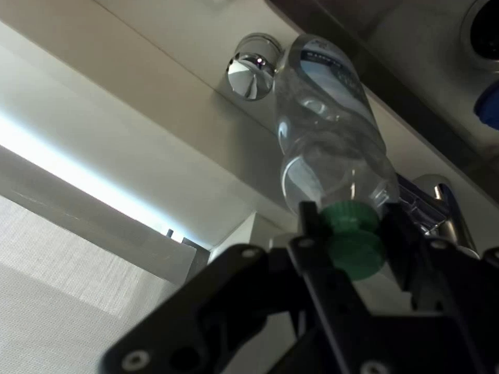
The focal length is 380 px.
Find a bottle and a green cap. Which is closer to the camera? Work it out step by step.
Bottle: at (338, 172), depth ~ 17.1 cm
Green cap: at (354, 245), depth ~ 15.0 cm
Comparison: 15.0 < 17.1
Closer: green cap
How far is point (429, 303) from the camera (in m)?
0.11
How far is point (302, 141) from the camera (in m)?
0.19
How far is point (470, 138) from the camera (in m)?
0.58
